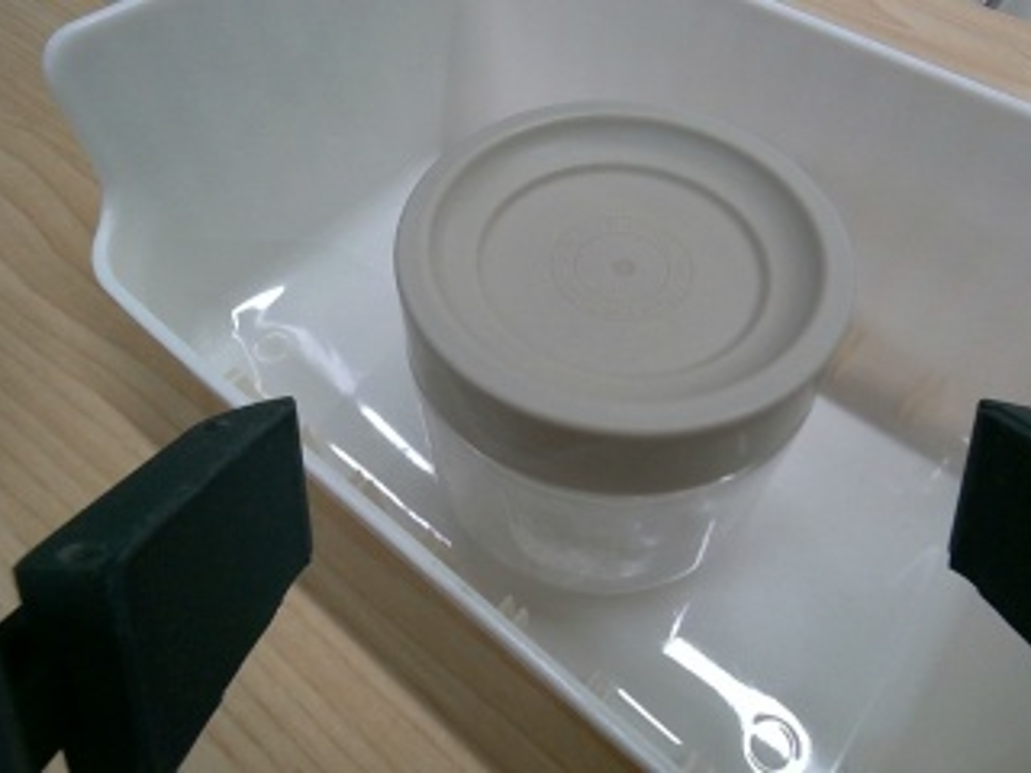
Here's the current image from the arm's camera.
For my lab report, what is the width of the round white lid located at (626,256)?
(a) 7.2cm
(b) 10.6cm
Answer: a
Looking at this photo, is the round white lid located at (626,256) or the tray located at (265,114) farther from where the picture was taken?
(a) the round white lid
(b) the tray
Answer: b
